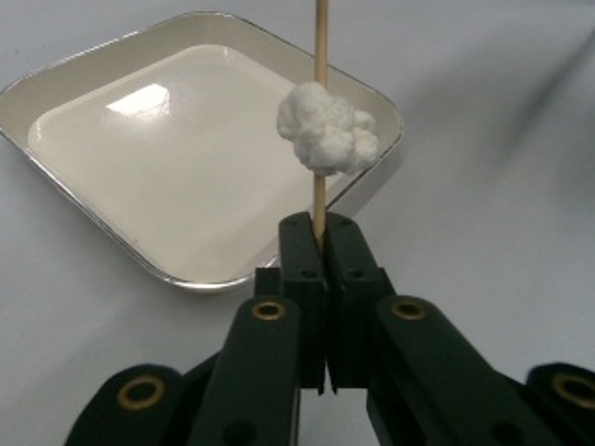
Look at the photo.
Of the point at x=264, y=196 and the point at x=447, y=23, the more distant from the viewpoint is the point at x=447, y=23.
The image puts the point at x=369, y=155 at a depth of 3.8 inches.
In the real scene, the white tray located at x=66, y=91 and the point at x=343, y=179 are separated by 5.7 inches, point to point.
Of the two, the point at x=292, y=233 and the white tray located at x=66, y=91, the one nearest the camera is the point at x=292, y=233.
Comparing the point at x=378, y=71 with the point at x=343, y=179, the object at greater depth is the point at x=378, y=71.
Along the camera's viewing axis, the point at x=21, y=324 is 5.2 inches out.
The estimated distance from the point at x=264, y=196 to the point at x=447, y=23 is 9.6 inches.
